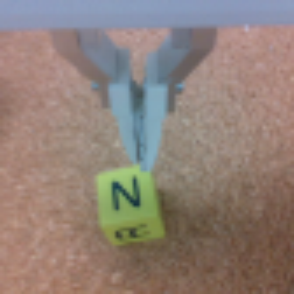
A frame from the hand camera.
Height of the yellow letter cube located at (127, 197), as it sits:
1.4 inches
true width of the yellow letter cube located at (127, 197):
1.2 inches
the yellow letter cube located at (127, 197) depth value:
8.2 inches
